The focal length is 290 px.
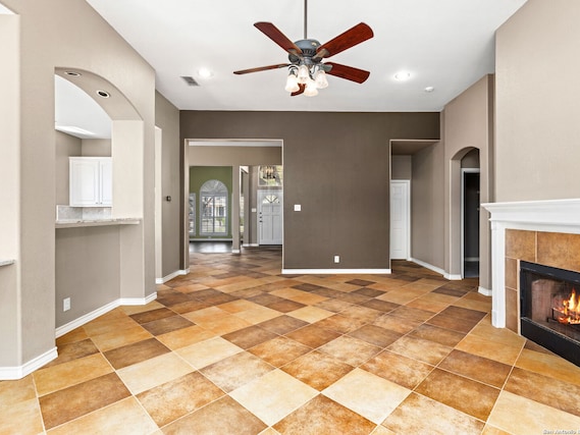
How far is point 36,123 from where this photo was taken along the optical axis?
2.27 meters

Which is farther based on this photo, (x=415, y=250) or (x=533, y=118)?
(x=415, y=250)

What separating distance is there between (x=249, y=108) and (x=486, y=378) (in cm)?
515

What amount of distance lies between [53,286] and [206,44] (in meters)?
2.88

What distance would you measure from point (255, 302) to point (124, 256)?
172 centimetres

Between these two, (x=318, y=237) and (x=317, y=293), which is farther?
(x=318, y=237)

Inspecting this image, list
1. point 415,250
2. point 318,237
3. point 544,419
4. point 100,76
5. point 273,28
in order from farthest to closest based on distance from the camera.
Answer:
point 415,250, point 318,237, point 100,76, point 273,28, point 544,419

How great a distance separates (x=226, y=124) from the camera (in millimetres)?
5596

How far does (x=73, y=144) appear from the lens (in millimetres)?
6728

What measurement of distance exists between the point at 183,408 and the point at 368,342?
5.09 ft

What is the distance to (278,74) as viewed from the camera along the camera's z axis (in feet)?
13.4

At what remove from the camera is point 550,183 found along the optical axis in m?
2.34

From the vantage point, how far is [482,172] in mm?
4030

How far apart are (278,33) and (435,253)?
5045 millimetres

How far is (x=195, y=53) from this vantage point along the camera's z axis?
362 centimetres

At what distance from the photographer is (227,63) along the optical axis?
384 cm

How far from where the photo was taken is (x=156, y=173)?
4.93 meters

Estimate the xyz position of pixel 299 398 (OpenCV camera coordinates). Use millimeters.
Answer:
(61, 1123, 1813)

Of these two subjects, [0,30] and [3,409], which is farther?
[0,30]

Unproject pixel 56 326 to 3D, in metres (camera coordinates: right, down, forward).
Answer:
(-2.16, 1.01, 2.84)

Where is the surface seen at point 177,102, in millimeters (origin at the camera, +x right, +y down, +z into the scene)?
(-1934, -2001, 5200)

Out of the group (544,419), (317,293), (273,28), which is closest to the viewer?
(544,419)

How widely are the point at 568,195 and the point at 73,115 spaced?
6960 millimetres
